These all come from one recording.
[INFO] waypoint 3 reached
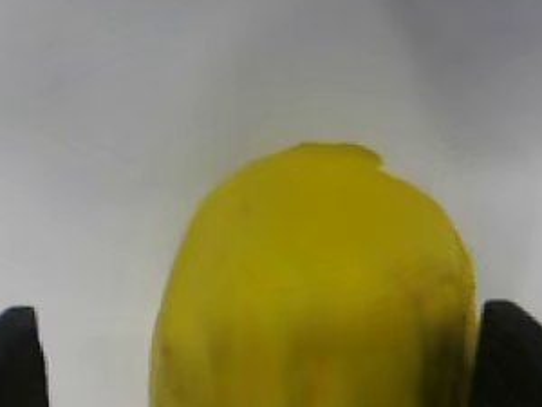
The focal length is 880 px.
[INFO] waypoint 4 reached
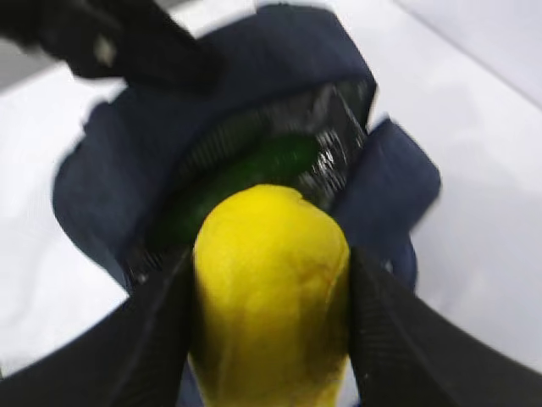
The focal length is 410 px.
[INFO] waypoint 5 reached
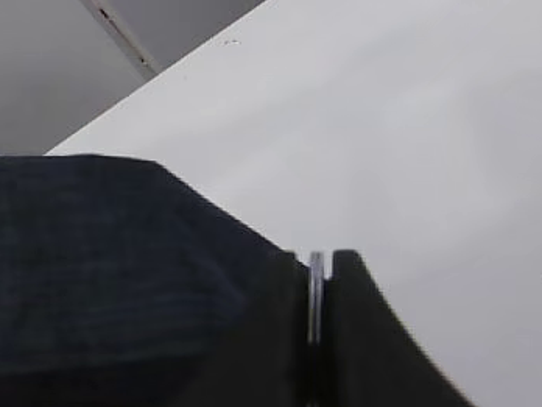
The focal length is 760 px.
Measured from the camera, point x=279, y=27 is 68 cm away.
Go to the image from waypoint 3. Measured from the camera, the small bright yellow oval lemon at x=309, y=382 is 11 cm away.
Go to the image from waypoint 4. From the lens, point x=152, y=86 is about 24 cm away.
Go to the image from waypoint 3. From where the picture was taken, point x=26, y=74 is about 14 cm away.
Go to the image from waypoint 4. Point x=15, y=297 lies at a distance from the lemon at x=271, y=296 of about 43 cm.
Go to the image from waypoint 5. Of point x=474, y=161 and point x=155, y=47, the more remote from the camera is point x=155, y=47.
